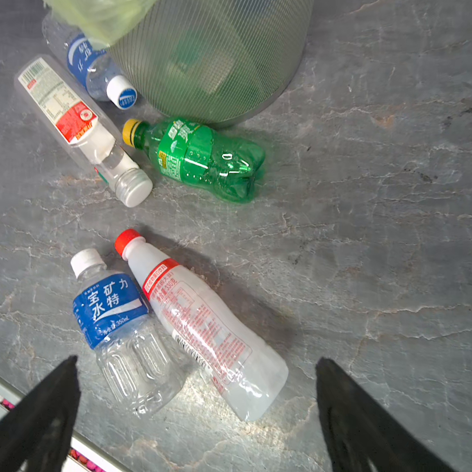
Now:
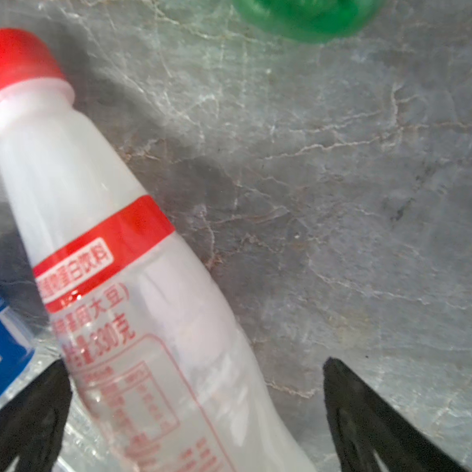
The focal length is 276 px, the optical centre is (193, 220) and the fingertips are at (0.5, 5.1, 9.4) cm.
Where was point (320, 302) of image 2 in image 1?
[268, 303]
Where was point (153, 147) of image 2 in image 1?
[196, 239]
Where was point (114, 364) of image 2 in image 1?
[172, 310]
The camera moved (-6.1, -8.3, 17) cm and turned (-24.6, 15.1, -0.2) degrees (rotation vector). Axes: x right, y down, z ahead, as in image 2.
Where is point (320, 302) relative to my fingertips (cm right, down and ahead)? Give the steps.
Match in image 1: (268, 303)
Lens distortion: small
Corrected for the turn = (268, 303) rotated by (24.6, -15.1, 0.2) degrees = (191, 181)
Shift in x = 191 − 320 = -129 px
Pixels from centre = 191 − 193 = -2 px
Depth = (focal length × move right − pixels from centre × move ahead) ÷ shift = (276 × (-6.1) − (-2) × 17) ÷ (-129) = (-1683.6 − (-34)) ÷ (-129) = -1649.6 ÷ (-129) = 12.8 cm
Right of the camera ≈ 5.9 cm
Down from the camera ≈ 3.5 cm
From the fingertips = (right, down, depth) − fingertips = (5.9, 3.5, 12.8) − (0.5, 5.1, 9.4) = (5.4, -1.6, 3.4) cm
Is that point where the fingertips would close? no
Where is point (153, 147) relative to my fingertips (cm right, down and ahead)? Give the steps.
Match in image 1: (196, 239)
Lens distortion: small
Corrected for the turn = (196, 239) rotated by (24.6, -15.1, 0.2) degrees = (118, 114)
Shift in x = 118 − 153 = -35 px
Pixels from centre = 118 − 193 = -75 px
Depth = (focal length × move right − pixels from centre × move ahead) ÷ shift = (276 × (-6.1) − (-75) × 17) ÷ (-35) = (-1683.6 − (-1275)) ÷ (-35) = -408.6 ÷ (-35) = 11.7 cm
Right of the camera ≈ -1.7 cm
Down from the camera ≈ -2.9 cm
From the fingertips = (right, down, depth) − fingertips = (-1.7, -2.9, 11.7) − (0.5, 5.1, 9.4) = (-2.2, -8.0, 2.3) cm
Is that point where the fingertips would close? no
